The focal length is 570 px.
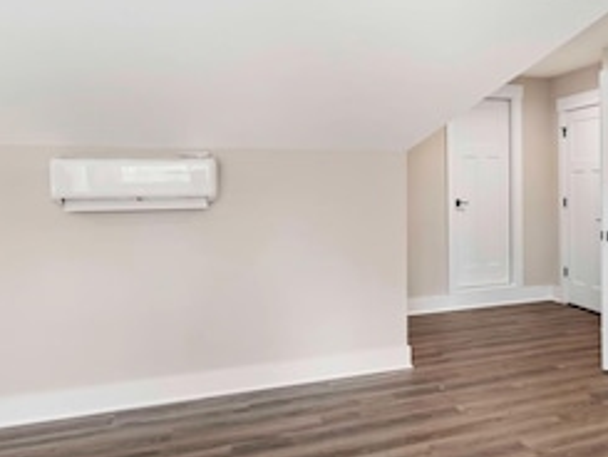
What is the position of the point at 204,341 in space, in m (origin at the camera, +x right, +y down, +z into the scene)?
(-0.51, 0.66, 3.80)

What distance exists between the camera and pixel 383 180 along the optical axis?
3908mm

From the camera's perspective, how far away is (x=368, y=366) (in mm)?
3916

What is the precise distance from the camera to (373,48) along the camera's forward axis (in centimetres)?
306

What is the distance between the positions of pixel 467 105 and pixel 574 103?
2.07 metres

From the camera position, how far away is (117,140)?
3646mm

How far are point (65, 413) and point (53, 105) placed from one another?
169cm

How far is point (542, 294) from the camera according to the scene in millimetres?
5466

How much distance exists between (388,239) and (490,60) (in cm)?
141

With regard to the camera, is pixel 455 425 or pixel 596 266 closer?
pixel 455 425

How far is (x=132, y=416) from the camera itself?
3.61 metres

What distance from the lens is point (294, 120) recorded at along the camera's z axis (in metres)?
3.55

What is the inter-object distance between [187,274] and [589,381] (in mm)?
2548

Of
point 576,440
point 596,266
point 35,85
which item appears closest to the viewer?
point 576,440

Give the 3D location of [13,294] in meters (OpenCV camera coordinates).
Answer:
(-1.46, 0.32, 3.65)

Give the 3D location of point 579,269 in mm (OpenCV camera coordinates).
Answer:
(2702, 407, 5089)

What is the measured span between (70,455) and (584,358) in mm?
3018

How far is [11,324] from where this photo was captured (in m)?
3.65

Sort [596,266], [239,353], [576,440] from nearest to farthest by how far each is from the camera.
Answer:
[576,440], [239,353], [596,266]

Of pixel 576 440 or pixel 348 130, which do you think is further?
pixel 348 130

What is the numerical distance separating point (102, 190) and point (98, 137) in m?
0.31

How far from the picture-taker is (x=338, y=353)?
12.8ft

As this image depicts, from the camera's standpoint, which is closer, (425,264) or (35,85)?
(35,85)
